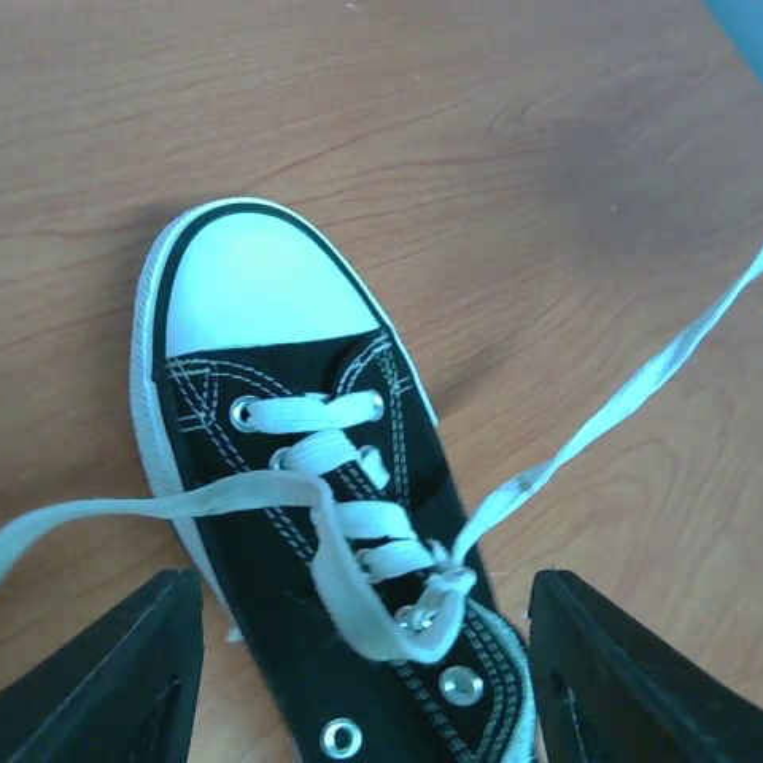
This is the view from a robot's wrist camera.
How far past the fingertips, in the pointing direction, is the black sneaker located at (x=271, y=364)?
(1) 4.3cm
(2) 8.4cm
(3) 2.2cm
-> 2
How far do the fingertips need to slide left or right to match up with the black sneaker located at (x=271, y=364)?
(1) left: 2.6cm
(2) right: 2.6cm
-> 1
